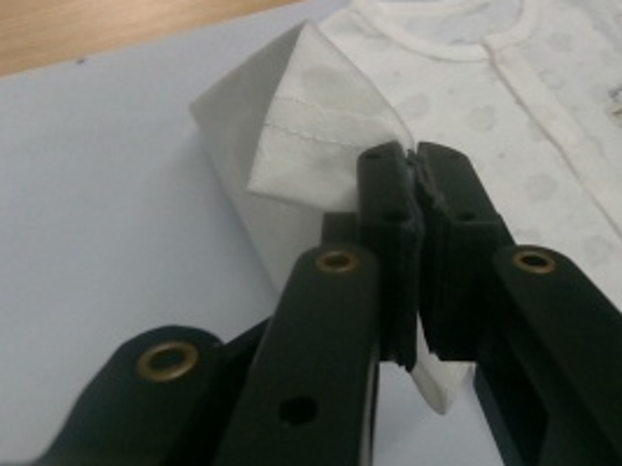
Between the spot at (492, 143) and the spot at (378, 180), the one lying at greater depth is the spot at (492, 143).
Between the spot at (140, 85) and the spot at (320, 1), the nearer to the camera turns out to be the spot at (140, 85).
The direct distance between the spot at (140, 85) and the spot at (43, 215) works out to 70 millimeters.
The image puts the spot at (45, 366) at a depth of 181 millimeters.
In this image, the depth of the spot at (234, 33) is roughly 252 millimeters.
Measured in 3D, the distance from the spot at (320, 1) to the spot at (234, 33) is 52 millimeters.
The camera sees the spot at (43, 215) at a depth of 203 millimeters.
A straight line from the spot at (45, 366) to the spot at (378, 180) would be 142 millimeters long.
